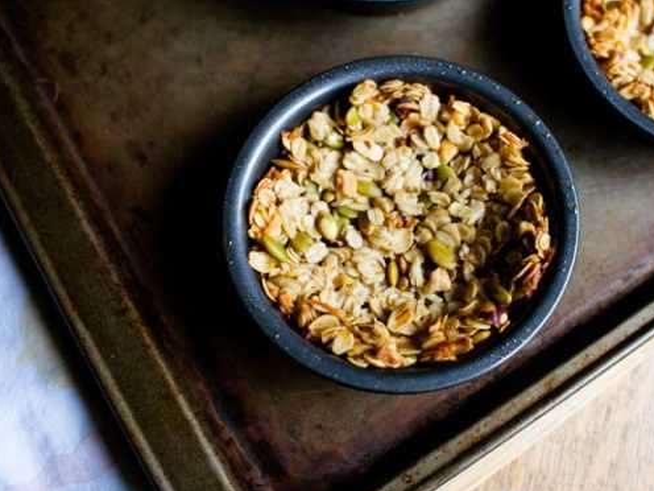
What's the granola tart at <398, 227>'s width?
about 8.9 cm
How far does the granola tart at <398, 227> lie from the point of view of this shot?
about 42.3 cm
